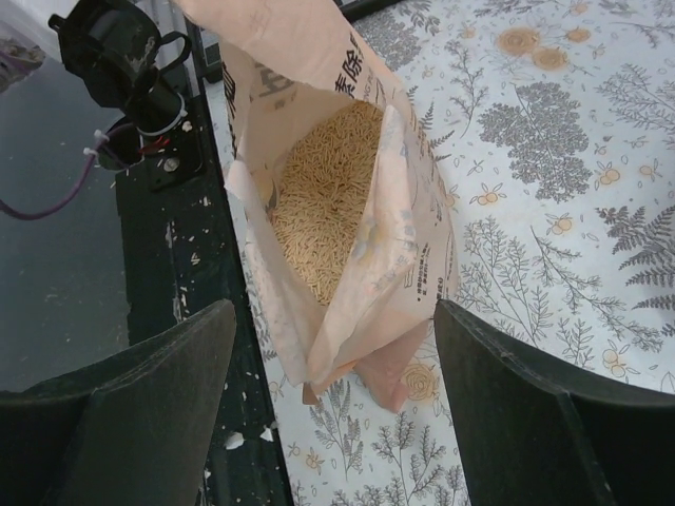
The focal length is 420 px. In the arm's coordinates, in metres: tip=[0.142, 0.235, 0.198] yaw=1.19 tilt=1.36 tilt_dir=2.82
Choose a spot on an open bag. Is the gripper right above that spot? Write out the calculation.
Open bag: at (411, 253)
Spot straight below the gripper: (345, 325)
Error right in the picture ~ 0.028 m
Error up in the picture ~ 0.024 m
Picture right, in the arm's axes = (cos(yaw), sin(yaw)) = (cos(1.19), sin(1.19)) = (0.372, 0.928)
Picture up, in the arm's axes = (-sin(yaw), cos(yaw)) = (-0.928, 0.372)
Move = error right * picture right + error up * picture up = 0.028 * (0.372, 0.928) + 0.024 * (-0.928, 0.372) = (-0.012, 0.035) m
Target = tip + move = (0.142, 0.235) + (-0.012, 0.035) = (0.130, 0.270) m
Distance to move = sqrt((-0.012)**2 + 0.035**2) = 0.037 m
Lined up (within 0.02 m)? 0.037 >= 0.02, so no
